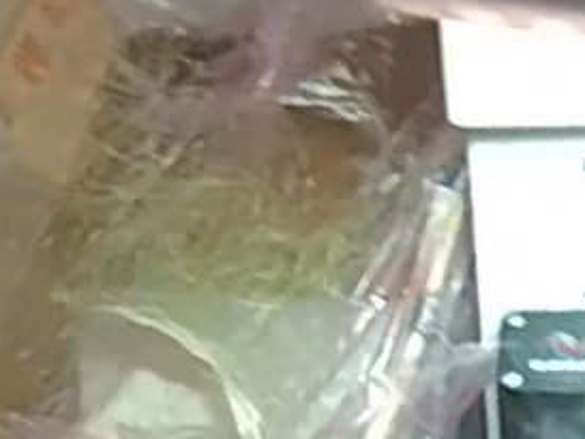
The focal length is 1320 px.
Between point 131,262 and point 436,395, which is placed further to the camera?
point 131,262

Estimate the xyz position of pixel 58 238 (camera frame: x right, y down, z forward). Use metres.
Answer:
(-0.090, 0.008, 0.526)

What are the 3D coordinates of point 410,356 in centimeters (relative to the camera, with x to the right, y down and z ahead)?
(3.9, 4.5, 43.6)

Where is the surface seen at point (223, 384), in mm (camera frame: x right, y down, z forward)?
(-24, 57, 455)

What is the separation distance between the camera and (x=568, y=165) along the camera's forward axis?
418mm

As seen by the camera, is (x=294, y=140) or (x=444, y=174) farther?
(x=294, y=140)

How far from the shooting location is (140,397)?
1.604ft

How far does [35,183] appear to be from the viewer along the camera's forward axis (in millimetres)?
535

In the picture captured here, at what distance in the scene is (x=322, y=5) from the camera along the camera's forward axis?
1.681 feet

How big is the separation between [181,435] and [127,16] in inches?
7.24

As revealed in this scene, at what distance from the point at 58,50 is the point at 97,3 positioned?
2.9 centimetres

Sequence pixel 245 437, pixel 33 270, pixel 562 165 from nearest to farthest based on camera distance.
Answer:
pixel 562 165 → pixel 245 437 → pixel 33 270

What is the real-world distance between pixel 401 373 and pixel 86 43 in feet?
0.712

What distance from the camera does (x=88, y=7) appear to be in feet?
1.851

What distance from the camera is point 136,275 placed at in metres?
0.542

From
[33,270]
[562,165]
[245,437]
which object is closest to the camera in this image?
[562,165]

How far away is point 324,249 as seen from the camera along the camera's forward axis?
49.5 centimetres

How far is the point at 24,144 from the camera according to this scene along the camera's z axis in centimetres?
53.3

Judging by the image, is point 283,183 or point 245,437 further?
point 283,183

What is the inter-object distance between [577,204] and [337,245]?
0.100 meters

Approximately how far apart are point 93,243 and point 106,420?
0.077 m

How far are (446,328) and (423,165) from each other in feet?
0.225

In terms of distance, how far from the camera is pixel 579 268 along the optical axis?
44.1cm
